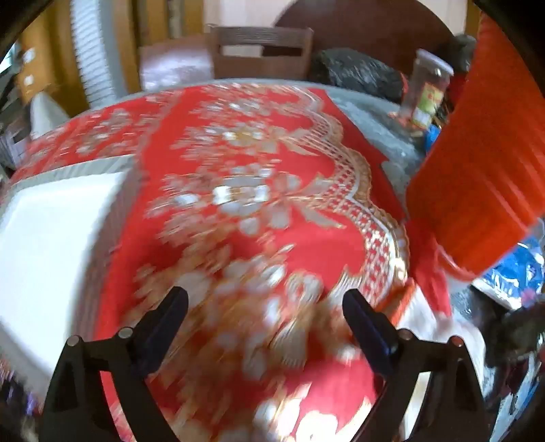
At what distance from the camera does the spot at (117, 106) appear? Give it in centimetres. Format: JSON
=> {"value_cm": 33.3}
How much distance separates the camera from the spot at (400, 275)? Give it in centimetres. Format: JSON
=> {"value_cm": 14.5}
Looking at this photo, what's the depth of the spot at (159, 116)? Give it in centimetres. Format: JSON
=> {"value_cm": 28.7}
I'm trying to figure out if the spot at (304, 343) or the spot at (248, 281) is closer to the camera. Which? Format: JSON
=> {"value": "spot at (304, 343)"}
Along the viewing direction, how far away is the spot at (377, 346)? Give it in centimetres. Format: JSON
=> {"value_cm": 6.5}
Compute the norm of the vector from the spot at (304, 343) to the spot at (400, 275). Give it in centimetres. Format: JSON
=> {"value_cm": 9.9}
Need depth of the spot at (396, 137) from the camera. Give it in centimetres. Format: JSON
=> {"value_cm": 29.3}
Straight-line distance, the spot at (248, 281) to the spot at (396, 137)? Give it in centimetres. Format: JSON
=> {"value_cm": 35.9}
